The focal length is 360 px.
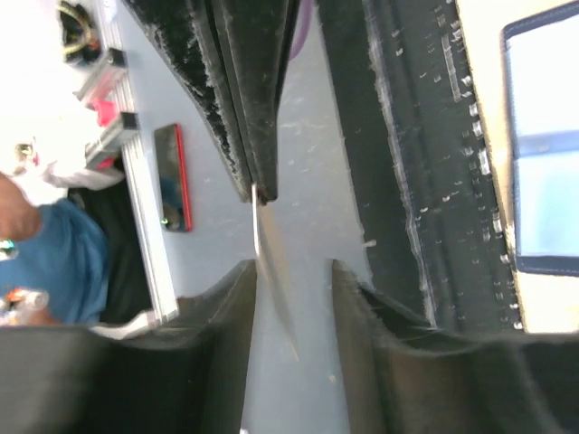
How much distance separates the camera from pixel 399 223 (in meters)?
0.290

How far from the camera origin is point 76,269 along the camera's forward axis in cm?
88.4

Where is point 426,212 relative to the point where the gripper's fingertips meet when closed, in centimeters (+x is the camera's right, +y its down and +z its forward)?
(10.2, -2.6, 12.6)

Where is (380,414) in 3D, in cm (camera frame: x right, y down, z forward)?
(1.5, 3.5, 6.5)

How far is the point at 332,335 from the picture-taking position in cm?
35.7

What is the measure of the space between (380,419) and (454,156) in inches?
9.02

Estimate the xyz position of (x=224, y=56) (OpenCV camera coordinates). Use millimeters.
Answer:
(-17, -38, 81)

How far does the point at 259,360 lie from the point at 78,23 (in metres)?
2.255

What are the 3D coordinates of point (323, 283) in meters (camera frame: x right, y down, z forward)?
(0.027, 0.061, 0.356)

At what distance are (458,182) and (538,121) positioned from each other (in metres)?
0.062

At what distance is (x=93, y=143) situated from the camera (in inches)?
26.98

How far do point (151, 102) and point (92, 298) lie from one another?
2.030 feet

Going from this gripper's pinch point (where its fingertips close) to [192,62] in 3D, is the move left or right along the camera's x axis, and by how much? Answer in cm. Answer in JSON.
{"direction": "left", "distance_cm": 2.2}

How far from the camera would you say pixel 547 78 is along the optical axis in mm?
206

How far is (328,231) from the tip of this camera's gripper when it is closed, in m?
0.196

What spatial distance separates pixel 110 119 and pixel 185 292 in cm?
35.8

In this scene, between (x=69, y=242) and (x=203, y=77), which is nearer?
(x=203, y=77)

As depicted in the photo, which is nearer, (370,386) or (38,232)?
(370,386)

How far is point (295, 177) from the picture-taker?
362 millimetres

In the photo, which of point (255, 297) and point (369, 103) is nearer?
point (255, 297)

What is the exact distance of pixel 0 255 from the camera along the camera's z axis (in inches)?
31.00

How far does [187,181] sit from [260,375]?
0.924ft

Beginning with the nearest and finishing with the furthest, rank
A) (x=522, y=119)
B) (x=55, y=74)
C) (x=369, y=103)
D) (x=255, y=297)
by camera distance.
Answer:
1. (x=255, y=297)
2. (x=522, y=119)
3. (x=369, y=103)
4. (x=55, y=74)

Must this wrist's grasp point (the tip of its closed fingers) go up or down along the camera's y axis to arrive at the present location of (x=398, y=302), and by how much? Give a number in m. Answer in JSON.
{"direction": "down", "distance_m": 0.049}

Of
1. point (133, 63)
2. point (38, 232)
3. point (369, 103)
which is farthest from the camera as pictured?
point (38, 232)

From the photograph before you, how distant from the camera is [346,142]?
1.031ft

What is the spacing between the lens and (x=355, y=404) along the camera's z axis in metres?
0.089
